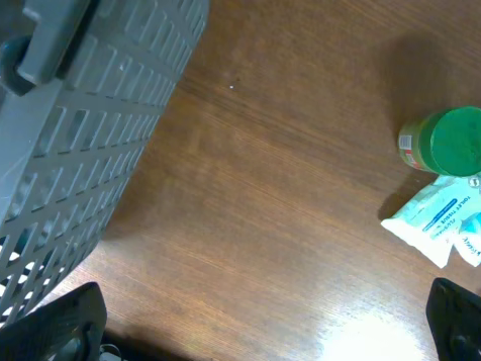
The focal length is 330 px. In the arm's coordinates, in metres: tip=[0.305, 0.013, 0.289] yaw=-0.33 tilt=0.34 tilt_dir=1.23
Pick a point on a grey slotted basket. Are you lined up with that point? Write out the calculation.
Grey slotted basket: at (73, 129)
Spot straight below the gripper: (267, 183)
Error right in the picture ≈ -0.109 m
Error up in the picture ≈ 0.053 m
Picture right, in the arm's axes = (cos(yaw), sin(yaw)) = (cos(-0.33), sin(-0.33)) = (0.946, -0.324)
Picture up, in the arm's axes = (-sin(yaw), cos(yaw)) = (0.324, 0.946)
Move = error right * picture right + error up * picture up = -0.109 * (0.946, -0.324) + 0.053 * (0.324, 0.946) = (-0.086, 0.085) m
New position = tip + move = (0.305, 0.013) + (-0.086, 0.085) = (0.219, 0.098) m
Length of the move = sqrt((-0.086)^2 + 0.085^2) = 0.121 m
Lined up (within 0.02 m)? 0.121 >= 0.02, so no
